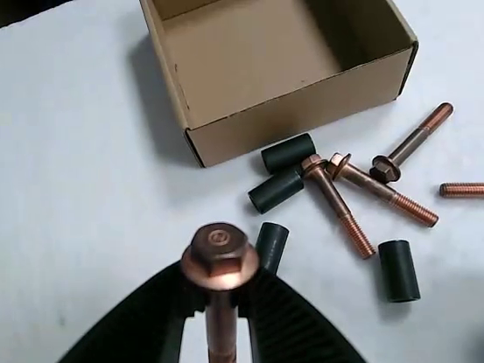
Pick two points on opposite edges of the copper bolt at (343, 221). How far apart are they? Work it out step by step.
Physical size ≈ 7.3 cm
Edge pixels: (309, 157), (363, 258)
Size in pixels = √((363 - 309)² + (258 - 157)²) = 115 px
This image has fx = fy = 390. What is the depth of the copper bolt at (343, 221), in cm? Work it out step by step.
Depth = focal length × physical size / size in pixels = 390 × 7.3 / 115 = 24.8 cm
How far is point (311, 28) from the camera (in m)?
0.333
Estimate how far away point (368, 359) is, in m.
0.226
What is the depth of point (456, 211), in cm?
25.2
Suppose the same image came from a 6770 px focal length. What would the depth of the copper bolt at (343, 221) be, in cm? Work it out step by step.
Depth = focal length × physical size / size in pixels = 6770 × 7.3 / 115 = 429.7 cm
